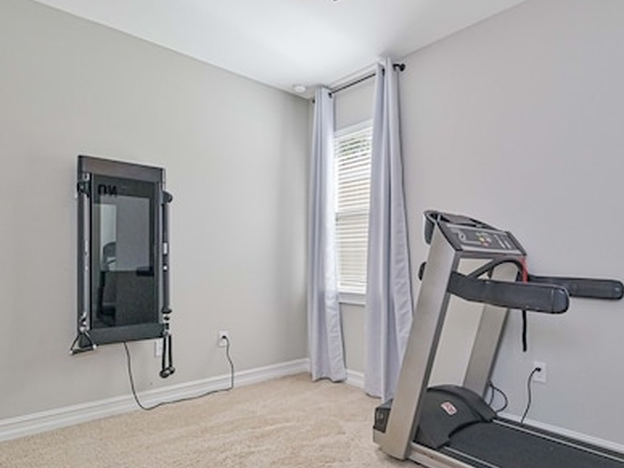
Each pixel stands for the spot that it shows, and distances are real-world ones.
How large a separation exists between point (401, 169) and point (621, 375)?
203 centimetres

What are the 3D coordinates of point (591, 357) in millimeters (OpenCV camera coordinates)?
(1551, 686, 2087)

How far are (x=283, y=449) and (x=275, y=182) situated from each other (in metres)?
2.44

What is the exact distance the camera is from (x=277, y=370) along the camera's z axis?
157 inches

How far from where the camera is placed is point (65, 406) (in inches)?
120

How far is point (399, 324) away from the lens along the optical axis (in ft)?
10.1

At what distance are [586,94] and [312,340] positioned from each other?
2861 millimetres

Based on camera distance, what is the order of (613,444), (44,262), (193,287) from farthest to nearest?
(193,287) → (44,262) → (613,444)

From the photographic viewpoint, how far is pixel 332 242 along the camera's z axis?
12.8 ft

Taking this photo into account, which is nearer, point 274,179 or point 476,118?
point 476,118

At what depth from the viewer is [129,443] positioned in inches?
105

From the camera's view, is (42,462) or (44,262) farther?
(44,262)

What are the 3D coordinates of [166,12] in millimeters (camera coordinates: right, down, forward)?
(-902, -1431, 3127)

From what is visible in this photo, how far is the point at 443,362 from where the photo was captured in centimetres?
289

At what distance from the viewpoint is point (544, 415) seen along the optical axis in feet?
7.43

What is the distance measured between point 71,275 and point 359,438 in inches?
85.6

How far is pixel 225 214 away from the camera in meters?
3.84

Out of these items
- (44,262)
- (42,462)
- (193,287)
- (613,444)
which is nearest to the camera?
(613,444)

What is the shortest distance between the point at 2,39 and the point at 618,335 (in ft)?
13.0

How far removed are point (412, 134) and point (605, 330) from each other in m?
1.95

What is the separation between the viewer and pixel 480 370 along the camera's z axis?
2.46 m

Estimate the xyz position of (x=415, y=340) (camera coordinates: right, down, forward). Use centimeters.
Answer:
(55, 55, 212)

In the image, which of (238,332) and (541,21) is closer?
(541,21)
